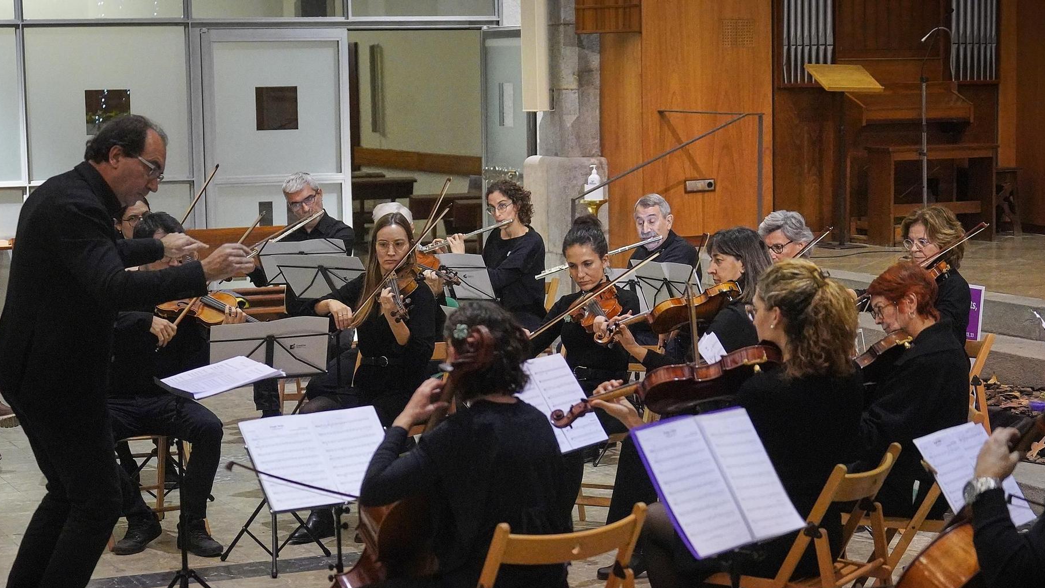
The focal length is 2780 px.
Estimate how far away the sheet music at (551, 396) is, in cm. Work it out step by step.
Endpoints: (531, 359), (582, 448)
True span: about 32.4 cm
Span in pixels = sqrt((582 - 531)^2 + (448 - 359)^2) = 103 px
Depth = focal length * true span / span in pixels = 2780 * 32.4 / 103 = 874.5 cm
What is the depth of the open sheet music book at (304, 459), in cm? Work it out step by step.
Endpoints: (247, 451), (384, 433)
True span: about 36.7 cm
Span in pixels = sqrt((384 - 247)^2 + (451 - 433)^2) = 138 px
Depth = focal length * true span / span in pixels = 2780 * 36.7 / 138 = 739.3 cm
